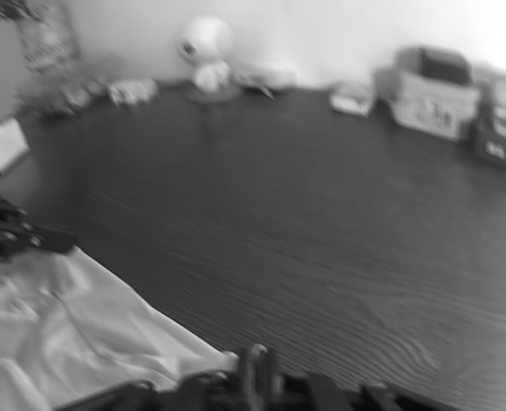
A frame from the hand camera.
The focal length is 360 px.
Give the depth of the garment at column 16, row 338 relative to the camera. Around 21.3 centimetres.
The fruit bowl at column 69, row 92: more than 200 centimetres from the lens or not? No.
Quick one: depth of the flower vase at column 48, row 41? Around 67.4 centimetres.
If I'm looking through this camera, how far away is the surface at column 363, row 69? Around 47.3 centimetres.
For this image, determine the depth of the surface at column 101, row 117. Around 55.5 centimetres.
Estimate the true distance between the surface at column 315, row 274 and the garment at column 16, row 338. Around 22.7 centimetres.
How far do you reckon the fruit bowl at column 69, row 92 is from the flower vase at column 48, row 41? Around 20.0 centimetres.
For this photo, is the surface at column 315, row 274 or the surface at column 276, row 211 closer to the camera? The surface at column 315, row 274.
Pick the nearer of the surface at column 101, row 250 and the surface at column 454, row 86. The surface at column 101, row 250.
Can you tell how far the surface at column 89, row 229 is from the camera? Around 31.0 centimetres.
